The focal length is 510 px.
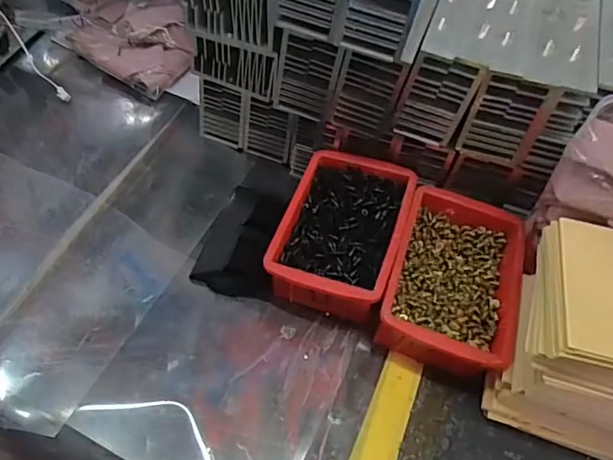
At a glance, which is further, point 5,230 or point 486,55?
point 5,230

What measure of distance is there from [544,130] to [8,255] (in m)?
0.459

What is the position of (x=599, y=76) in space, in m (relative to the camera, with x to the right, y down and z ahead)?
(0.208, -0.109, 0.395)

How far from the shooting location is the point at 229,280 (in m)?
0.445

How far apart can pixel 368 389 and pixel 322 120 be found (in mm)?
231

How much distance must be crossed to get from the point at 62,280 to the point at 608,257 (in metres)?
0.417

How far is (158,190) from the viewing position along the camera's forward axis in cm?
49.3

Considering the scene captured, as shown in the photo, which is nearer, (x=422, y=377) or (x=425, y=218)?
(x=422, y=377)

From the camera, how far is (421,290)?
16.97 inches

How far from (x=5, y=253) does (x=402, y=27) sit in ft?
1.222

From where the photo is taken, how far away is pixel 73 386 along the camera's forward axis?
1.224 ft

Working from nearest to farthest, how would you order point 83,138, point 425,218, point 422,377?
point 422,377 → point 425,218 → point 83,138

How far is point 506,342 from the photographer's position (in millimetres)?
391

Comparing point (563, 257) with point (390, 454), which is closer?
point (563, 257)

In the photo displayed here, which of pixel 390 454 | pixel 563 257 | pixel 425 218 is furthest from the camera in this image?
pixel 425 218

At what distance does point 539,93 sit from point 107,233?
0.371 m

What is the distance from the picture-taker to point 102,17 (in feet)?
1.994

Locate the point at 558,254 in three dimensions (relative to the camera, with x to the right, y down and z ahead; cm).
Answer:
(16.1, 1.6, 35.0)

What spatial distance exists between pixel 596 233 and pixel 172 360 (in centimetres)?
31.7

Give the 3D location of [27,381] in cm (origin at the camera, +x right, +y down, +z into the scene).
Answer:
(-21.4, 11.6, 36.7)

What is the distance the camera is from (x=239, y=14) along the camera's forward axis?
400 millimetres

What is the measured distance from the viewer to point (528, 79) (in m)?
0.384

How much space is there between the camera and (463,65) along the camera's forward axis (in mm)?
385
